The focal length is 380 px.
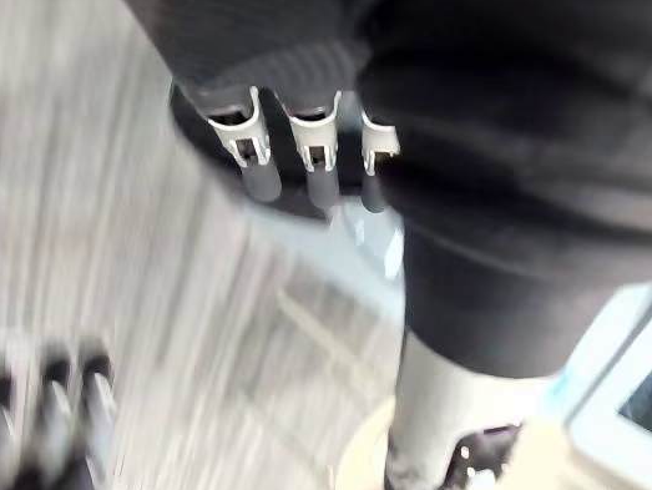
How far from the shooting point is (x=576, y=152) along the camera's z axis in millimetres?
70

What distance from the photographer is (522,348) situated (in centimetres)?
10.0

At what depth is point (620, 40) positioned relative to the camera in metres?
0.062

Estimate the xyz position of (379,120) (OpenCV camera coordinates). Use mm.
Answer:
(14, -32, 98)

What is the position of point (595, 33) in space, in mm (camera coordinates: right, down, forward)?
(46, -36, 62)

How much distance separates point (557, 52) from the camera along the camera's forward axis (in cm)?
6.6

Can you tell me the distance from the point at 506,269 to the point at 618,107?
0.129ft

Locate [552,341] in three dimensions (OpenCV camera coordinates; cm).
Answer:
(6.3, 2.7, 9.8)

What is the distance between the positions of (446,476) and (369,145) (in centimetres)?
12.8

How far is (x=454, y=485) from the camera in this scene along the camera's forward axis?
13.1cm

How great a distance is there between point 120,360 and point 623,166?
93.3cm

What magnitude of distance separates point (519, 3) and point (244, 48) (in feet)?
0.217

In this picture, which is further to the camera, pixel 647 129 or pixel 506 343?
pixel 506 343

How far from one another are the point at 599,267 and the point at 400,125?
0.056 meters

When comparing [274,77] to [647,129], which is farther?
[274,77]

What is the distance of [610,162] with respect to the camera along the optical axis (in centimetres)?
7.0

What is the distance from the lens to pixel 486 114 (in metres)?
0.073

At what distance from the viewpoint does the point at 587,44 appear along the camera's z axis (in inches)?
2.51

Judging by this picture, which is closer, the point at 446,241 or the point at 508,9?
the point at 508,9

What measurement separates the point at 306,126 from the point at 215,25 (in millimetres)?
54

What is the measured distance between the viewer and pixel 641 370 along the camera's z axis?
0.298m
